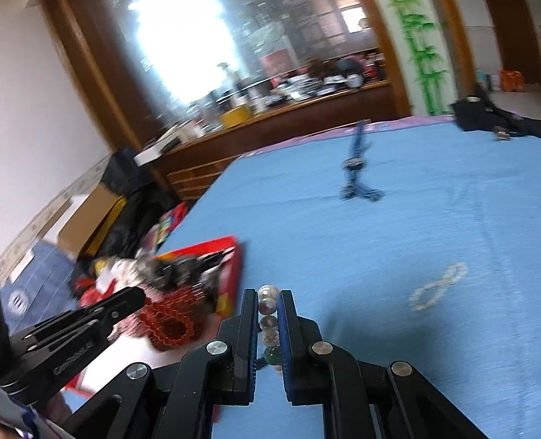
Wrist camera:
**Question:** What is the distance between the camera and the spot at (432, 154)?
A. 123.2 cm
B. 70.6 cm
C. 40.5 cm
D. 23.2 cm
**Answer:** C

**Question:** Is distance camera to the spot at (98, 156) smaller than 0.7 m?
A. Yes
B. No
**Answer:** B

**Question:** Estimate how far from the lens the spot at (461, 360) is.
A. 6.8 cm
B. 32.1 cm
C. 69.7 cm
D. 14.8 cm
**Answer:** D

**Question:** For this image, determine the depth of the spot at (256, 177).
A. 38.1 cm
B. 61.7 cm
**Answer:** B

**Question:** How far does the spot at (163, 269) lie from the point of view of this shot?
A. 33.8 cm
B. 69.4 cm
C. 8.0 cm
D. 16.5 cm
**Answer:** A

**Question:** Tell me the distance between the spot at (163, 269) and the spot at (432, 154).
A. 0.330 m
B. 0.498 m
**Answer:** B

